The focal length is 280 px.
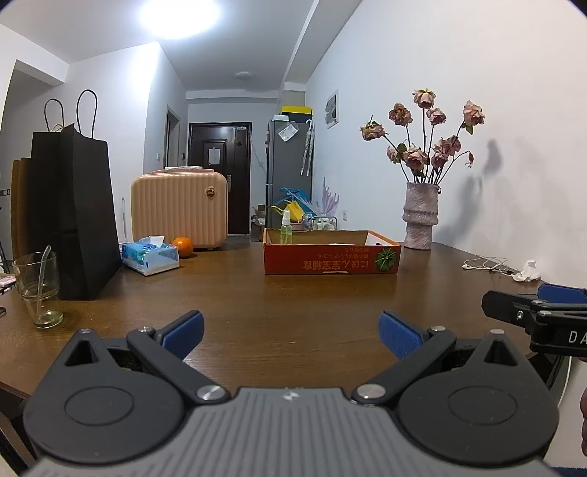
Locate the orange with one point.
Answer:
(182,246)

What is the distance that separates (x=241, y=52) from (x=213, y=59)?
0.447 m

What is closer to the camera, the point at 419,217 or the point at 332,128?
the point at 419,217

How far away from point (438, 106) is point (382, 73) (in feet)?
2.269

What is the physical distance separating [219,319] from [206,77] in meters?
4.484

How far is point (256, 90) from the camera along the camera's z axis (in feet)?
14.277

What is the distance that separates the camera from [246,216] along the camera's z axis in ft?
16.892

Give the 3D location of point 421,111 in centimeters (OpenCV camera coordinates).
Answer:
(64.5, -66.5, 114.4)

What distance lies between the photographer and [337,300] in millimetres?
482

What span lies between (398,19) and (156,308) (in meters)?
1.842

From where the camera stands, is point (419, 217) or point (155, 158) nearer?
point (419, 217)

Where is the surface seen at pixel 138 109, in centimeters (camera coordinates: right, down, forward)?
(-171.3, -150.5, 243.5)

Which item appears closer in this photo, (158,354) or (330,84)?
(158,354)

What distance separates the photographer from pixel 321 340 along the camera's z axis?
352 mm

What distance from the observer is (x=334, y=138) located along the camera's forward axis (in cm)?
252.9

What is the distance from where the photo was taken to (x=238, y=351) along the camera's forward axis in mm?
316

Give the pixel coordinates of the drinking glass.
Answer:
[37,286]

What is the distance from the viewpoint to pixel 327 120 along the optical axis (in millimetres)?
2682

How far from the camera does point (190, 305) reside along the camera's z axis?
0.438 m
